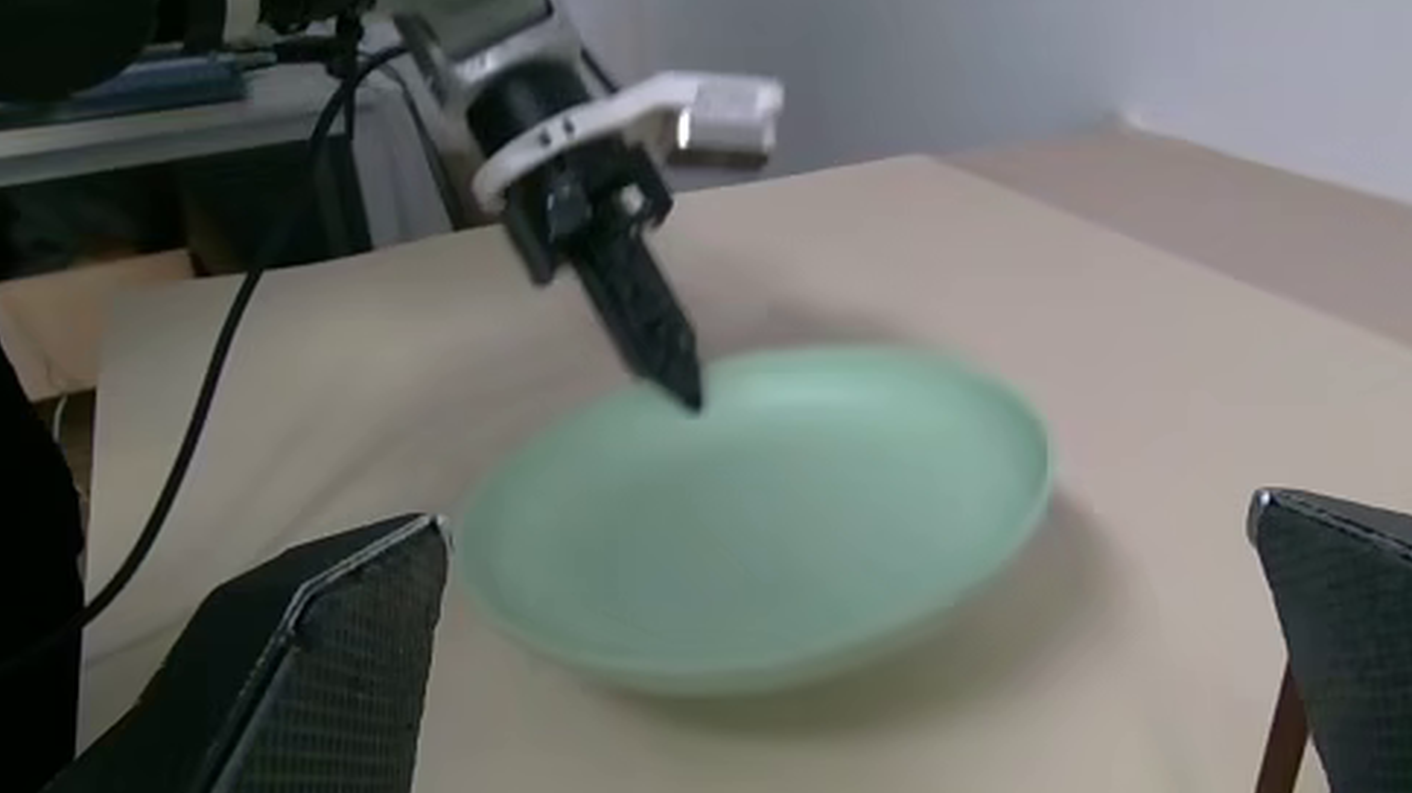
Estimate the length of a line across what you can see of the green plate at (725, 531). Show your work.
True span ≈ 19.6 cm
Edges: (475, 594), (1049, 450)
Span in pixels = √((1049 - 475)² + (594 - 450)²) = 592 px
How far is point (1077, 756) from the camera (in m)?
0.317
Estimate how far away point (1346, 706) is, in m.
0.087
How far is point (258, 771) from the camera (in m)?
0.064
